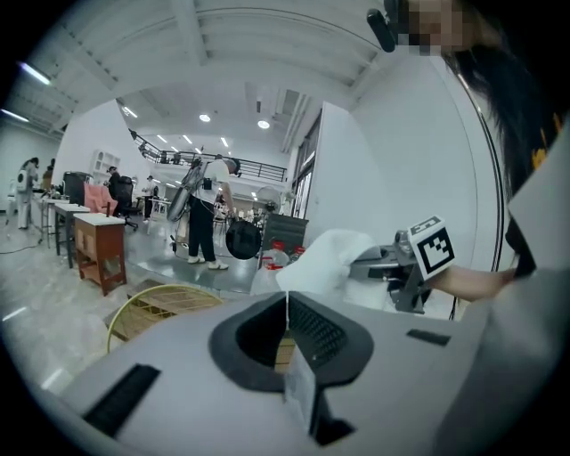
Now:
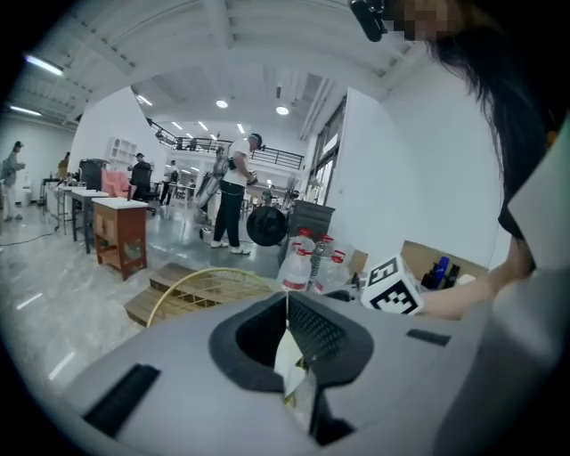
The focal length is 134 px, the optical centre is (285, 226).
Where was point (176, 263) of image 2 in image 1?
[153, 279]
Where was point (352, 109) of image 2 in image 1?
[326, 122]
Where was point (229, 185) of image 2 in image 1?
[199, 202]
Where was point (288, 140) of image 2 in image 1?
[270, 153]
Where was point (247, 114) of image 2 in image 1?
[229, 128]
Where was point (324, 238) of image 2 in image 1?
[298, 250]
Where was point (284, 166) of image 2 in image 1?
[267, 179]
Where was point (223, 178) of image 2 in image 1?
[193, 193]
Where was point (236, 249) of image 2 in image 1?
[213, 265]
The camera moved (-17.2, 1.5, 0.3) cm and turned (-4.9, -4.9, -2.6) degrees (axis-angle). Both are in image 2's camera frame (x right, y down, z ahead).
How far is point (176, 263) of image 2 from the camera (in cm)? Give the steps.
In image 1: (153, 279)
Lens distortion: too large to triangulate
Depth by eye ≈ 120.5 cm
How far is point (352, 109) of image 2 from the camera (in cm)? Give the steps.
In image 1: (326, 122)
Lens distortion: too large to triangulate
Depth by eye ≈ 190.6 cm
